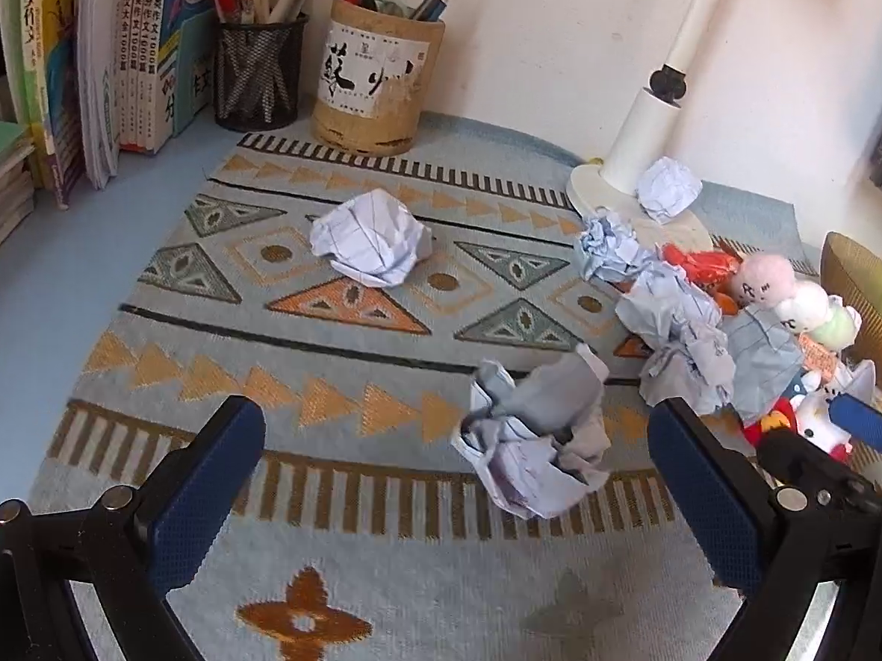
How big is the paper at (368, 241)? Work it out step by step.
True size ≈ 5.4 cm
Opposite edges: (340, 272), (403, 205)
Size in the image = sqrt((403 - 340)^2 + (272 - 205)^2) = 92 px
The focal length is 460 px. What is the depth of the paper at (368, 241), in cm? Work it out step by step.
Depth = focal length * true size / size in the image = 460 * 5.4 / 92 = 27.0 cm
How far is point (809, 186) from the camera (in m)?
0.517
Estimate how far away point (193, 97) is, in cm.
34.1
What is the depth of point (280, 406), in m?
0.181
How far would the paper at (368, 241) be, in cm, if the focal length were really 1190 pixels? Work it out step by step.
Depth = focal length * true size / size in the image = 1190 * 5.4 / 92 = 69.8 cm
